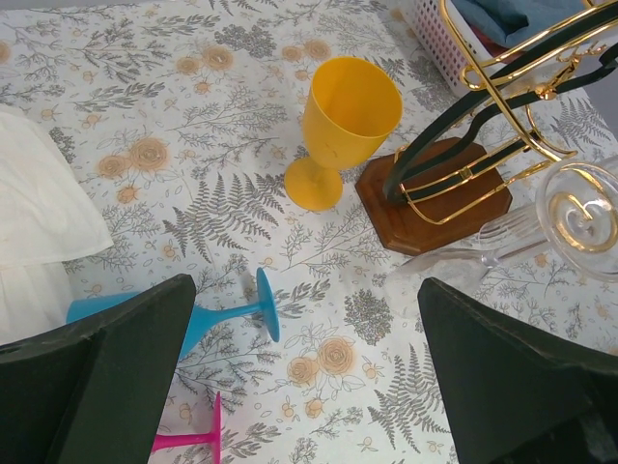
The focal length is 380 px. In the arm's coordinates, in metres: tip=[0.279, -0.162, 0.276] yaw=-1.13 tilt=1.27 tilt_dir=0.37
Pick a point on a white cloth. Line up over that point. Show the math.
White cloth: pixel (52, 224)
Spot straight below the gripper: (246, 347)
Error right in the picture: about -0.199 m
Error up in the picture: about 0.110 m
Picture right, in the arm's axes = (cos(yaw), sin(yaw)) = (cos(-1.13), sin(-1.13)) = (0.427, -0.904)
Picture up, in the arm's axes = (-sin(yaw), cos(yaw)) = (0.904, 0.427)
Move = error right * picture right + error up * picture up = -0.199 * (0.427, -0.904) + 0.110 * (0.904, 0.427) = (0.014, 0.227) m
Goal = tip + move = (0.279, -0.162) + (0.014, 0.227) = (0.293, 0.065) m
Distance to move = sqrt(0.014^2 + 0.227^2) = 0.227 m
Lined up before moving (within 0.02 m)? 0.227 >= 0.02, so no
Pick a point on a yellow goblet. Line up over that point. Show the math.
Yellow goblet: pixel (354, 106)
Spot straight below the gripper: (246, 347)
Error right in the picture: about 0.082 m
Error up in the picture: about 0.218 m
Picture right, in the arm's axes = (cos(yaw), sin(yaw)) = (cos(-1.13), sin(-1.13)) = (0.427, -0.904)
Picture up, in the arm's axes = (-sin(yaw), cos(yaw)) = (0.904, 0.427)
Move = error right * picture right + error up * picture up = 0.082 * (0.427, -0.904) + 0.218 * (0.904, 0.427) = (0.232, 0.019) m
Goal = tip + move = (0.279, -0.162) + (0.232, 0.019) = (0.511, -0.143) m
Distance to move = sqrt(0.232^2 + 0.019^2) = 0.233 m
Lined up before moving (within 0.02 m)? 0.233 >= 0.02, so no
